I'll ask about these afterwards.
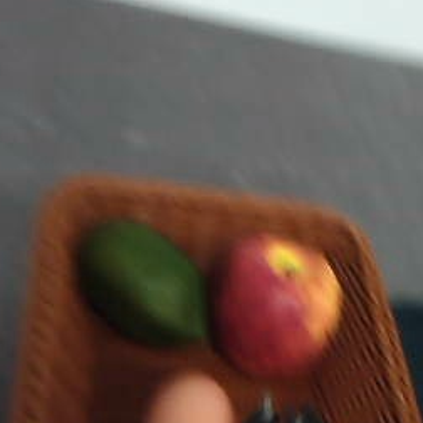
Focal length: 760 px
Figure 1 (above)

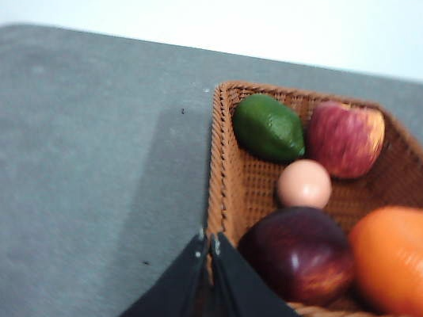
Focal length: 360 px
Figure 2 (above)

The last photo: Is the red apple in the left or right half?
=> Right.
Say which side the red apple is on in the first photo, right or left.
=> Right.
